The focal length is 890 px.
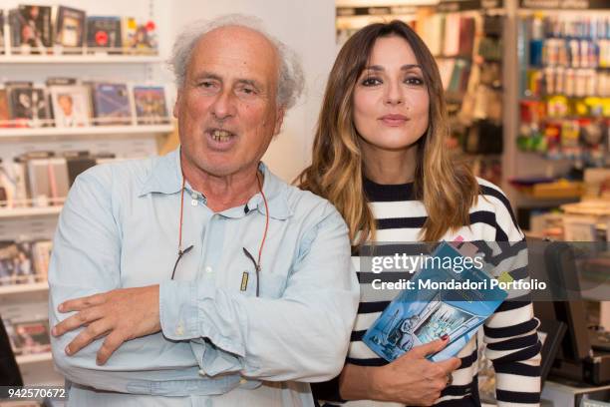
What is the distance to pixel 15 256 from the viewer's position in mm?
5039

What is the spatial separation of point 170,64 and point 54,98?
3.05 meters

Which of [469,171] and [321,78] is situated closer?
[469,171]

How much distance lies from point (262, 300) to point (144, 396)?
13.0 inches

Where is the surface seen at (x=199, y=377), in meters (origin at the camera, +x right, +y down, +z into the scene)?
(-0.22, 0.37, 1.90)

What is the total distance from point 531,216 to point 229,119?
21.7ft

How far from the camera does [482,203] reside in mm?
2348

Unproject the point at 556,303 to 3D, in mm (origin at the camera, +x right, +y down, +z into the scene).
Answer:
(815, 324, 2889)

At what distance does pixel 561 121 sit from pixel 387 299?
6448mm

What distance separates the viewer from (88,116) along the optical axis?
5.14m

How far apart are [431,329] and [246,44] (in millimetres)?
809

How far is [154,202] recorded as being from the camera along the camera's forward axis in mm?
2025

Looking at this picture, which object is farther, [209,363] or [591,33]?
[591,33]

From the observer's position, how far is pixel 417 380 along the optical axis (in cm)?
215

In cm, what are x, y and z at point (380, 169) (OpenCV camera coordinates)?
(20, -9, 241)

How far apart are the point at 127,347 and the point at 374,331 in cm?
65

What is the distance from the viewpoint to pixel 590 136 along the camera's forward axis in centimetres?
823

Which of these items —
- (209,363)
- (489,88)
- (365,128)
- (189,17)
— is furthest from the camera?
(489,88)

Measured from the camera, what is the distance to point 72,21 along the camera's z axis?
507 cm

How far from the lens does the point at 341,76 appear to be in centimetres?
238

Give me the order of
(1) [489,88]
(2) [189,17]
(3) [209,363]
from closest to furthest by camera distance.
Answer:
(3) [209,363] < (2) [189,17] < (1) [489,88]

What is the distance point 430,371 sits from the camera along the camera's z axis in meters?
2.15

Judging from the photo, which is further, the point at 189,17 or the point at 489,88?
the point at 489,88
